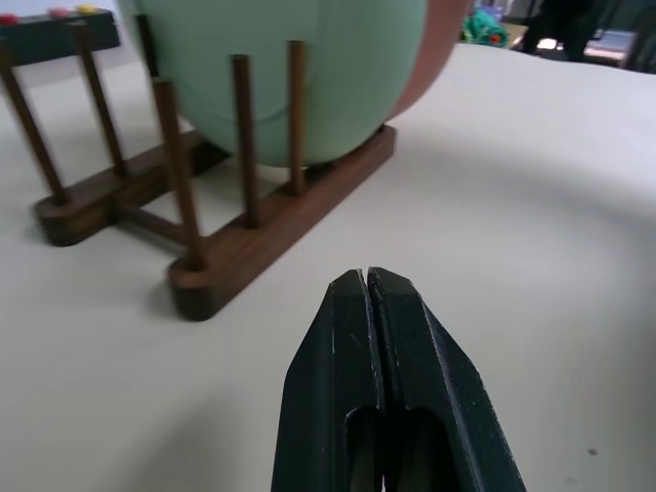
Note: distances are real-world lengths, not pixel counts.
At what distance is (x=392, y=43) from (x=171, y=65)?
126mm

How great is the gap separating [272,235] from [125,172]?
10.4 centimetres

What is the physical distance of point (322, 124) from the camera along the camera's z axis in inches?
8.09

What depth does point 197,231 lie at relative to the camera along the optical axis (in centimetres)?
16.4

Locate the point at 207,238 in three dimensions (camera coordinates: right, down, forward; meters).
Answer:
(-0.056, -0.004, 0.189)

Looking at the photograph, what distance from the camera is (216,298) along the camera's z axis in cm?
17.3

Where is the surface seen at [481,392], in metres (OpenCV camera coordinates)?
(0.024, 0.023, 0.064)

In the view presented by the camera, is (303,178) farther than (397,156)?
No

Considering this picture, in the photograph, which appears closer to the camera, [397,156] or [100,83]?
[100,83]

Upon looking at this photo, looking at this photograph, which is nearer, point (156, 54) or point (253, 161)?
point (253, 161)

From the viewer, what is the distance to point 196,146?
266 millimetres

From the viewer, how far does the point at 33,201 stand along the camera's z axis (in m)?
0.237

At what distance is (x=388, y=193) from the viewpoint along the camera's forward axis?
0.868ft

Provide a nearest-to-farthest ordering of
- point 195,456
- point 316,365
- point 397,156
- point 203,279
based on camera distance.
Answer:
1. point 316,365
2. point 195,456
3. point 203,279
4. point 397,156

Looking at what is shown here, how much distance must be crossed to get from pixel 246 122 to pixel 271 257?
6.7cm

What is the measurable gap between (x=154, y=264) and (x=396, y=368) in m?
0.168

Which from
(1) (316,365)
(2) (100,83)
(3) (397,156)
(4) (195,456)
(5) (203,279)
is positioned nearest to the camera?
(1) (316,365)

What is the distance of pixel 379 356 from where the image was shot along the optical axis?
2.73 inches

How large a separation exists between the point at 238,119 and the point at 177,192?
0.040m

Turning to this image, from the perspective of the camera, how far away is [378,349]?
0.232 feet

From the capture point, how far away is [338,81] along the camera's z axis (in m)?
0.189

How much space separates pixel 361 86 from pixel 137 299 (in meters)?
0.143

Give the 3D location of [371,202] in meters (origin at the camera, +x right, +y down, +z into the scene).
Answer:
(0.028, -0.029, 0.256)
